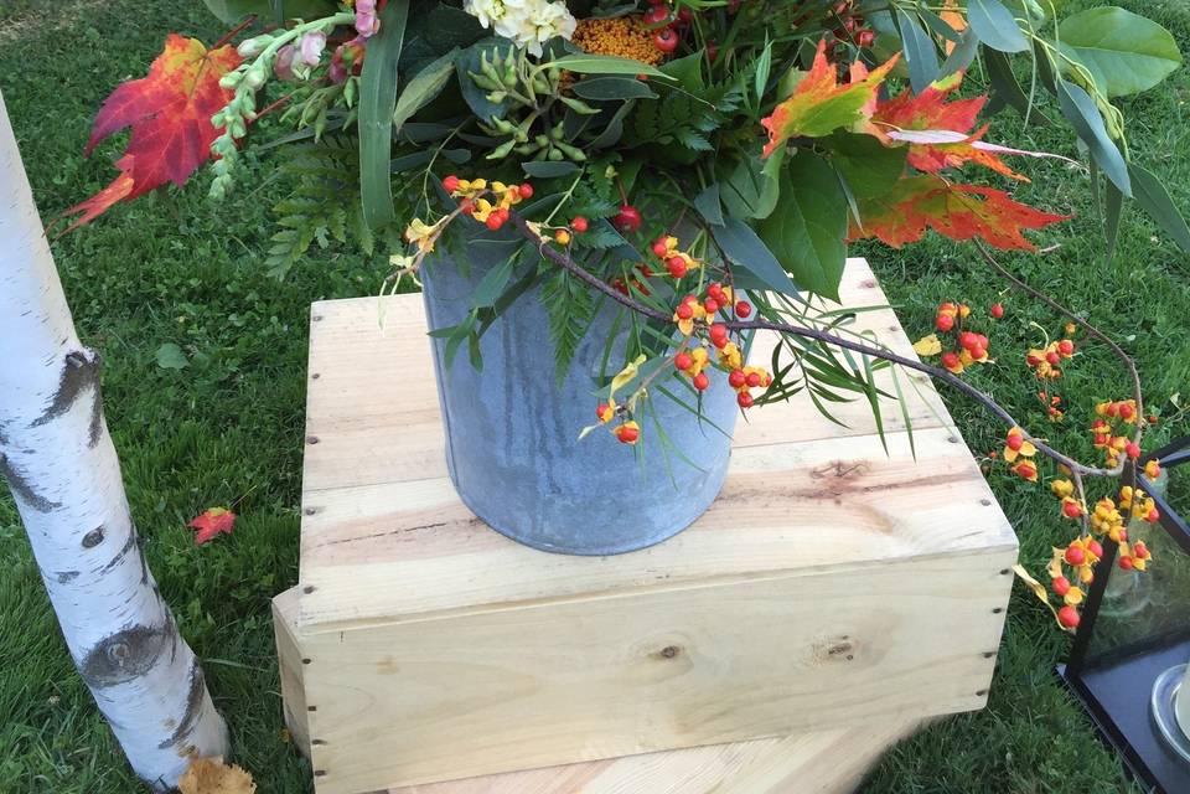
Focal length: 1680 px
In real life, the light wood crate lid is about fifty-three centimetres long.
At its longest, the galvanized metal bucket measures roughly twenty-four centimetres.
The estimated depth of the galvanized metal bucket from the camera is one hundred fourteen centimetres.
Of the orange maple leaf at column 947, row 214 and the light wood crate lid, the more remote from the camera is the light wood crate lid.
